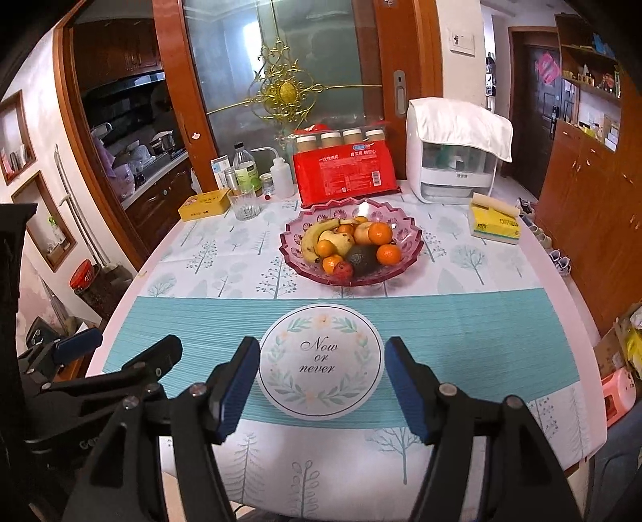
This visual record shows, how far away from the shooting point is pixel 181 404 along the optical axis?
0.069 metres

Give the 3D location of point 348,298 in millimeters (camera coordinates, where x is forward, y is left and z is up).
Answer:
(442, -49, -41)

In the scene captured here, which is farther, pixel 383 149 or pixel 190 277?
pixel 383 149

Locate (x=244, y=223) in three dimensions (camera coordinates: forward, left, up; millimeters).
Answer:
(672, 224, 151)

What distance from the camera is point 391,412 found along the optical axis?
29.2 centimetres

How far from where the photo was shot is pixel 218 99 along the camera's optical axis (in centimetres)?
62.5

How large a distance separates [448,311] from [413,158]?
1.414 feet

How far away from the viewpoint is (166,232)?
4.969 ft

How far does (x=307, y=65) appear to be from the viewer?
54.7 cm

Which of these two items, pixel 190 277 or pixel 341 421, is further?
pixel 190 277

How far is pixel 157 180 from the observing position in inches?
53.86

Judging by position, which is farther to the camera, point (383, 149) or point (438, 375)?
point (383, 149)

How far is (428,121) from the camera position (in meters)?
0.456

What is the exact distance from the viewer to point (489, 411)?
0.067m

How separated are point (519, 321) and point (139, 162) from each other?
208.7 cm

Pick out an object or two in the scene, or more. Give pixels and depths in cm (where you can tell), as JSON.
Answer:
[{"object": "avocado", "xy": [361, 257], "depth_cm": 44.3}, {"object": "banana", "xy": [311, 241], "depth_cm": 47.8}, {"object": "pink glass bowl", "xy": [405, 249]}]

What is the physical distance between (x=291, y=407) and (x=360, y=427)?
102mm

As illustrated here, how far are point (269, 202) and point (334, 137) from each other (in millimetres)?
289
